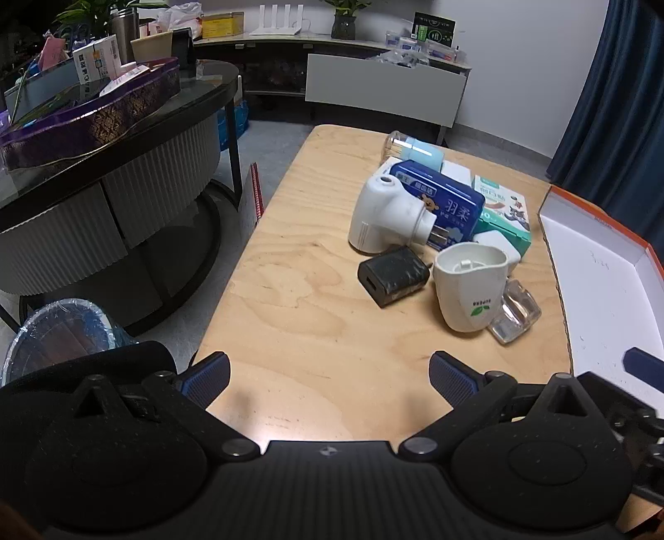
> Please report the distance between the lens and the surface at (119, 151). Use cm.
~27.6 cm
> Please report the distance between the lens and the surface at (294, 135). Use cm.
~123.5 cm
> Please report the distance between the lens and the surface at (460, 356). Use cm.
~21.0 cm
> Please report the distance between the lens and the surface at (157, 283). Use cm.
~57.0 cm
